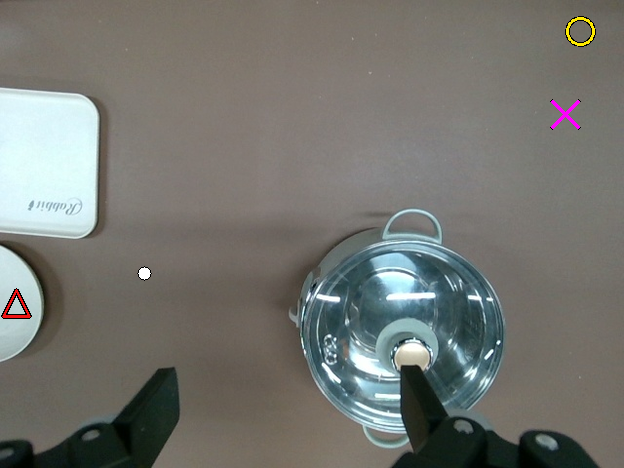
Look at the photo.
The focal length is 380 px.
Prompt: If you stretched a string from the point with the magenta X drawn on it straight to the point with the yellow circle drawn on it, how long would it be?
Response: The direct distance between the point with the magenta X drawn on it and the point with the yellow circle drawn on it works out to 11.5 centimetres.

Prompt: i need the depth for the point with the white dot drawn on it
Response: Relative to the camera, the point with the white dot drawn on it sits at a depth of 59.8 centimetres.

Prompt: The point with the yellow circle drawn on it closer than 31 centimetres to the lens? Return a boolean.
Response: false

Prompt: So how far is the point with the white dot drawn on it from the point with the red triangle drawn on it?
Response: The segment joining the point with the white dot drawn on it and the point with the red triangle drawn on it has a length of 22.1 centimetres.

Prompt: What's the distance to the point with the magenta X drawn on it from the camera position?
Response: The estimated depth of the point with the magenta X drawn on it from the camera is 54.4 centimetres.

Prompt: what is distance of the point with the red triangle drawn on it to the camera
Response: The point with the red triangle drawn on it has a depth from the camera of 60.7 centimetres.

